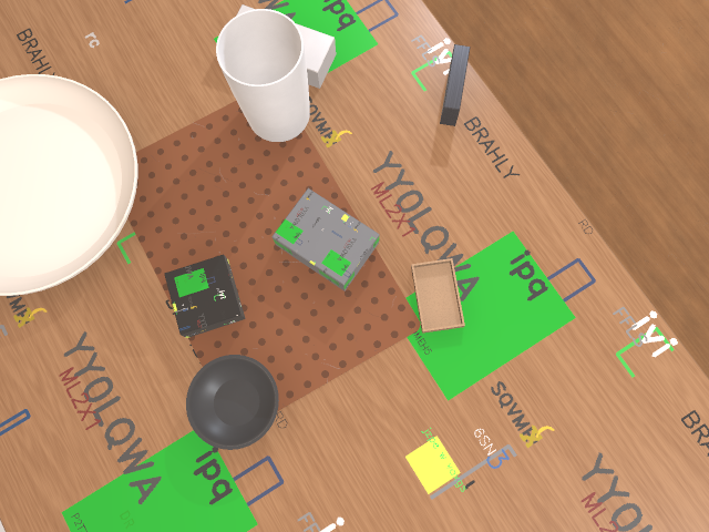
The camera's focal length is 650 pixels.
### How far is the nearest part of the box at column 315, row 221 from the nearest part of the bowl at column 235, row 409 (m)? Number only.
0.102

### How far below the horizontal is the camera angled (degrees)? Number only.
76

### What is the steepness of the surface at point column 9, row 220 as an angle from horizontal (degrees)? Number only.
0

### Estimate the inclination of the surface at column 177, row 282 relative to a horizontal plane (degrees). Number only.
0

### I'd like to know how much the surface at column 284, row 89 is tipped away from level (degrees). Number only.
89

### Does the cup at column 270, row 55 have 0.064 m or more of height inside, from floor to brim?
Yes

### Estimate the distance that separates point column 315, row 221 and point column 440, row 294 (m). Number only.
0.140

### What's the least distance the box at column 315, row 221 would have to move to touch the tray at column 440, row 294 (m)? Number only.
0.039

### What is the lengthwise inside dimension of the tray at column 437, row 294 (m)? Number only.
0.063

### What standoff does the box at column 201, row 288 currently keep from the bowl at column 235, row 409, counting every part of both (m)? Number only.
0.031

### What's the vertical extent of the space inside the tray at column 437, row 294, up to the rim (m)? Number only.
0.008

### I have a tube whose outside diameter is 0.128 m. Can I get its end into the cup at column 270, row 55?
No

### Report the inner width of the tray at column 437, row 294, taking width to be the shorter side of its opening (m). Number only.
0.036

